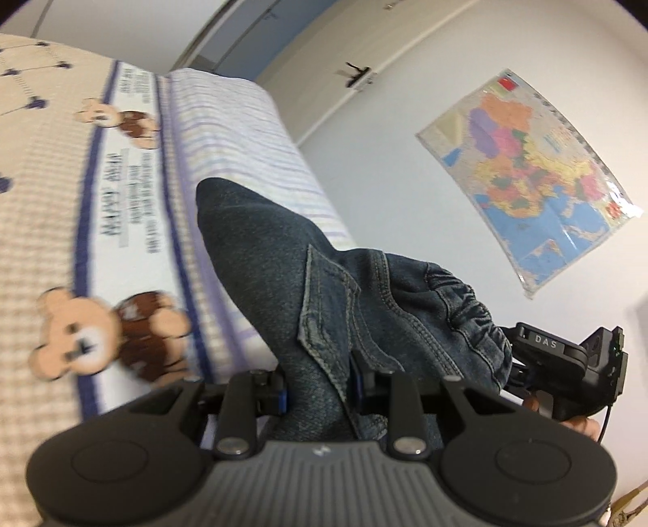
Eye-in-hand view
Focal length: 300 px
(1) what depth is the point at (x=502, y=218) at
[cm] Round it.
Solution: Close to 119 cm.
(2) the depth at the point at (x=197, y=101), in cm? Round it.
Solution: It's about 75 cm away.
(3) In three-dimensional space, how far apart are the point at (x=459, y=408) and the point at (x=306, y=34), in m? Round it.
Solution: The distance is about 2.63 m.
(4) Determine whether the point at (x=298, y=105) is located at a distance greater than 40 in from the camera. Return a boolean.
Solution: true
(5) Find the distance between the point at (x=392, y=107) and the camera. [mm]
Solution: It's roughly 1503 mm from the lens.
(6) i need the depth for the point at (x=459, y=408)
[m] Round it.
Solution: Maybe 0.07 m.
